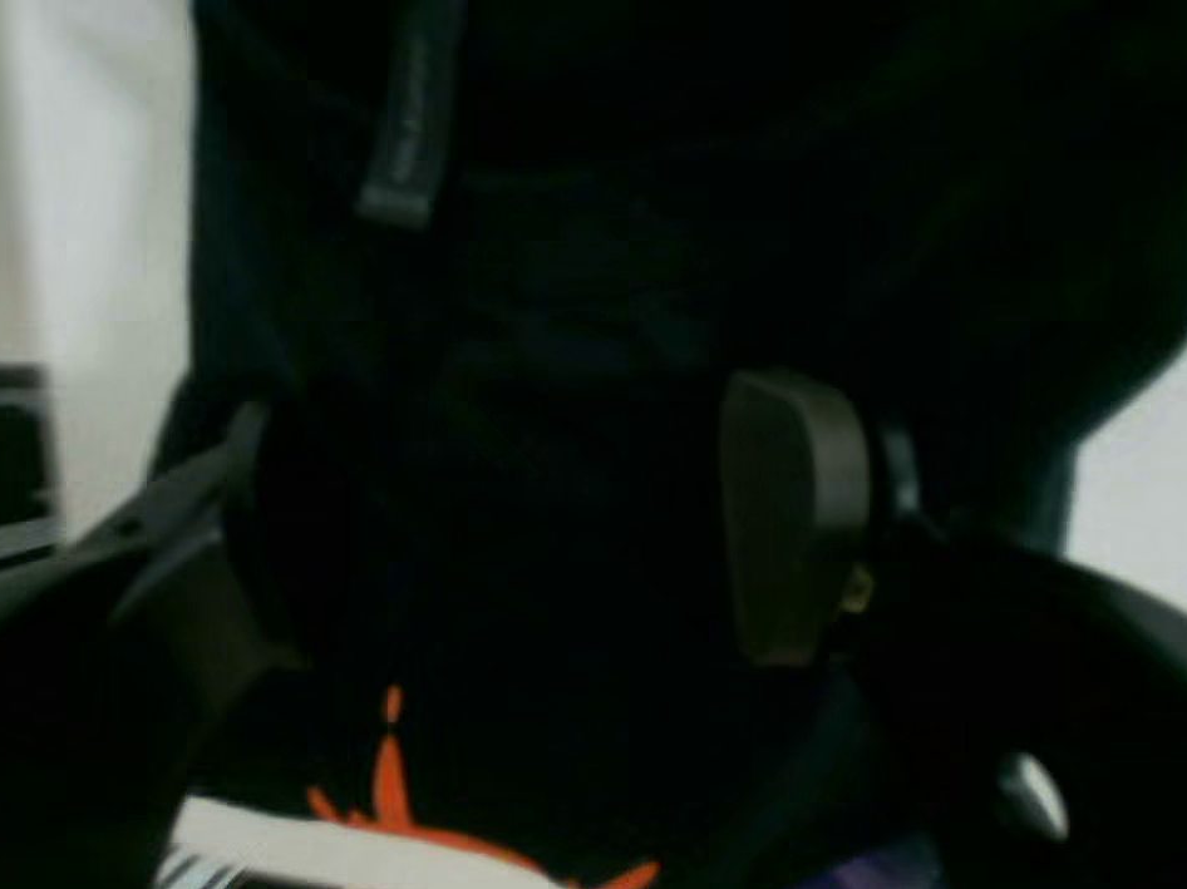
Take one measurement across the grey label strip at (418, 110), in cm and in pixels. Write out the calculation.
Real span ≈ 1.3 cm
Edges: (385, 102), (452, 119)
Span in the image = √((452 - 385)² + (119 - 102)²) = 69 px
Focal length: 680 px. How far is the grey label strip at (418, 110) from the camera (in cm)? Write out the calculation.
Depth = focal length · real span / span in the image = 680 · 1.3 / 69 = 12.8 cm
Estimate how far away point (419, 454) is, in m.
0.146
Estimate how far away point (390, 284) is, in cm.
14.1
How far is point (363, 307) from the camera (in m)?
0.143
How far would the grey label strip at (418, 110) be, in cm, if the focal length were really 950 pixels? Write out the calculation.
Depth = focal length · real span / span in the image = 950 · 1.3 / 69 = 17.9 cm
